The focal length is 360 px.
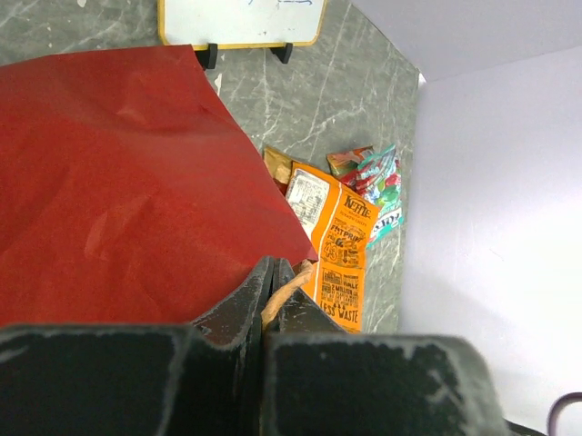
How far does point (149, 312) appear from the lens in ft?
0.61

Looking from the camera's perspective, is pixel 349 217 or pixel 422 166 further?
pixel 422 166

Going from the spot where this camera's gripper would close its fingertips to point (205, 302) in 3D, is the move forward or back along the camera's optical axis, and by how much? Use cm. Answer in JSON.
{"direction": "forward", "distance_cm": 3.8}

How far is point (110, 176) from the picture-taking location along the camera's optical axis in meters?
0.20

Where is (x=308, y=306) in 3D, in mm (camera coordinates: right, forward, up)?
(5, 94, -23)

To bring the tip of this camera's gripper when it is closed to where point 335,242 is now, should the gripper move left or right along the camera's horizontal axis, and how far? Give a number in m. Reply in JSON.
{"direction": "right", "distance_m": 0.071}

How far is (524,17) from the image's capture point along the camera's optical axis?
2.287ft

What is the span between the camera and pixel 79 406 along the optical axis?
30 millimetres

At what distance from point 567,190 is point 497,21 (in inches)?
14.81

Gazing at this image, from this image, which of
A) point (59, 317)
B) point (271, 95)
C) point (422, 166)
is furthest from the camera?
point (422, 166)

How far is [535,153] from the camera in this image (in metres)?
0.78

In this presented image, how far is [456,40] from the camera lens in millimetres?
798

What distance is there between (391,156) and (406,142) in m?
0.29

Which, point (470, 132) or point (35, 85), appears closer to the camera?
point (35, 85)

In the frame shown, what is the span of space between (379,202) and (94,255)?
51.8 cm

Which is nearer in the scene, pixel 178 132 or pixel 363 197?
pixel 178 132

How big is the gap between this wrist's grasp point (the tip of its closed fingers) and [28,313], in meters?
0.14

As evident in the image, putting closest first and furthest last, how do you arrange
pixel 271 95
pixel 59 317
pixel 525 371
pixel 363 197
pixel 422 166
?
pixel 59 317 → pixel 271 95 → pixel 363 197 → pixel 525 371 → pixel 422 166

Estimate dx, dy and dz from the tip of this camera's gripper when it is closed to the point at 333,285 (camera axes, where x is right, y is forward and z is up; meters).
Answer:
(0.063, 0.381, -0.078)

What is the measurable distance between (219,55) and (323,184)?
243 millimetres

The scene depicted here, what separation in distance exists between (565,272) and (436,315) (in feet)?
0.96

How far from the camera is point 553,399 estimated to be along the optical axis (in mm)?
706

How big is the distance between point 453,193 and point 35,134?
0.89m

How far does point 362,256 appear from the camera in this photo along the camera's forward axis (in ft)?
1.89

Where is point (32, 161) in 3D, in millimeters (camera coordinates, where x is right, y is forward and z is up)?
(-142, 194, 33)

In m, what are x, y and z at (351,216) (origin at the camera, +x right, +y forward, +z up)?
(0.101, 0.586, 0.006)

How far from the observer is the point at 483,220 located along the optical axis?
836mm
